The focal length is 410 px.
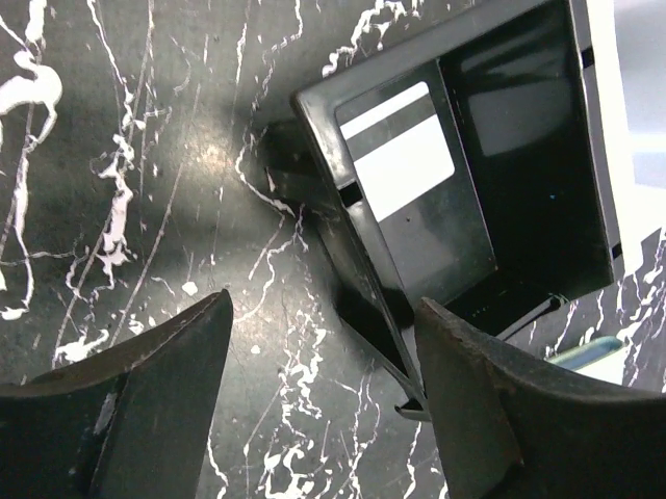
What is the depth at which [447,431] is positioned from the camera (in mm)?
102

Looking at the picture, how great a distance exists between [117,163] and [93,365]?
115 millimetres

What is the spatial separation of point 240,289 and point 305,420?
0.092m

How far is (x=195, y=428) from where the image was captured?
10.7 cm

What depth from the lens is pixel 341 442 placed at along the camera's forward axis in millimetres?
253

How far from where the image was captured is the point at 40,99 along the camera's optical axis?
156 mm

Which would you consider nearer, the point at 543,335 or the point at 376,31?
the point at 376,31

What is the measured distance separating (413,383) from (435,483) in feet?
0.607

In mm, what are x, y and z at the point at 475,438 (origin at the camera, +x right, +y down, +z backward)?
(31, 39, -84)

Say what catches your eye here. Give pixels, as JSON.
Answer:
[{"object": "white band", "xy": [401, 157]}]

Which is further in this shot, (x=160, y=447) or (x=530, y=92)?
(x=530, y=92)

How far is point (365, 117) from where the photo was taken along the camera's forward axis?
20.9cm

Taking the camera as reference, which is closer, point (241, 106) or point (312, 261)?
point (241, 106)

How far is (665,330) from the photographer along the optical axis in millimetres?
368

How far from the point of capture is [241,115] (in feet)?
0.610

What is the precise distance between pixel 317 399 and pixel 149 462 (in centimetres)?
16.7

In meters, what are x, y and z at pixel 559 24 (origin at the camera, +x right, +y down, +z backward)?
(0.088, -0.086, -0.152)

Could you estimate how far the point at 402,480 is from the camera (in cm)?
28.2
